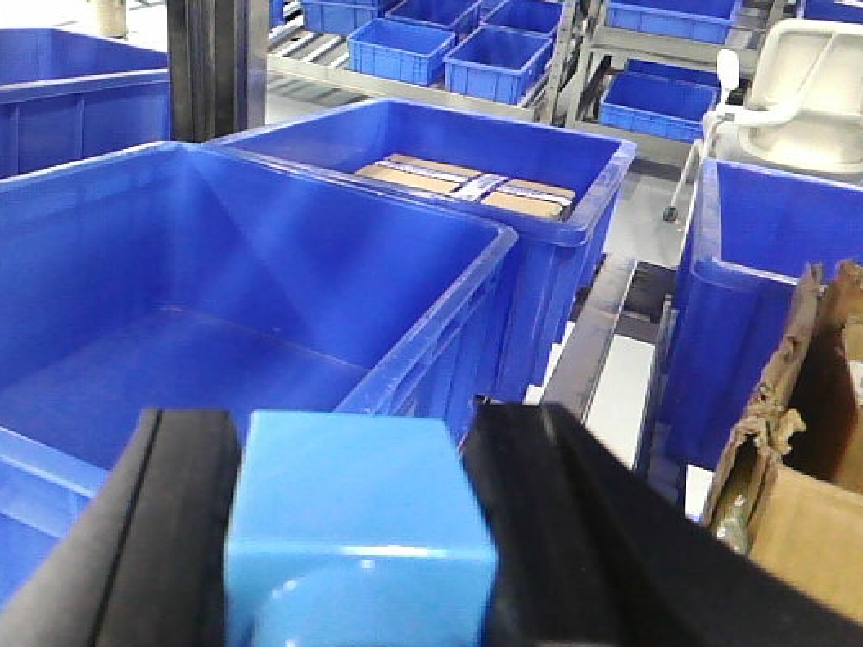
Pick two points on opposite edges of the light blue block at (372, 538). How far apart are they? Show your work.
Actual size ~ 2.8 cm
Endpoints: (226, 538), (490, 538)
Size in pixels = 490 - 226 = 264 px
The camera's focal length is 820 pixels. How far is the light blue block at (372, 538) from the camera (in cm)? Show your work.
Distance from the camera = focal length * actual size / size in pixels = 820 * 2.8 / 264 = 8.7 cm
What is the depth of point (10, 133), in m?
0.832
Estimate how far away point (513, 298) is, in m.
0.653
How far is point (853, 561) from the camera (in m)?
0.325
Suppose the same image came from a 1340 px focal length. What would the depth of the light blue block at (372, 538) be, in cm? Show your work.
Distance from the camera = focal length * actual size / size in pixels = 1340 * 2.8 / 264 = 14.2 cm
